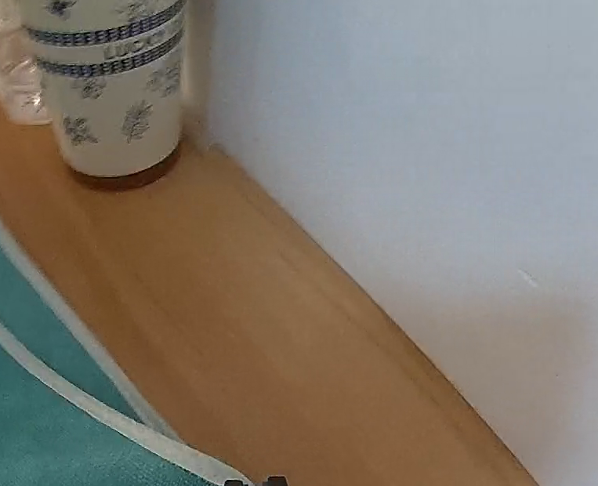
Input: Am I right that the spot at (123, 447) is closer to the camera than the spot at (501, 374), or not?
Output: Yes
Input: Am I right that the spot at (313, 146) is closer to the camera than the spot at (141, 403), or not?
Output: No
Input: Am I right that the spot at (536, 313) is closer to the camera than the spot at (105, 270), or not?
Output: Yes
